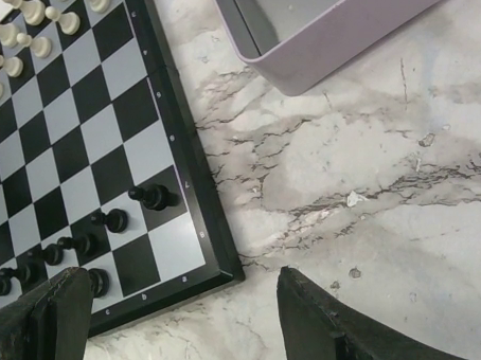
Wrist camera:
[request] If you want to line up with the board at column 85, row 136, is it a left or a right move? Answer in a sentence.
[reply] To reach the board, the hand has to go left.
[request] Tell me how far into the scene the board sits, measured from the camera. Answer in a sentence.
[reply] The board appears at a camera distance of 0.321 m.
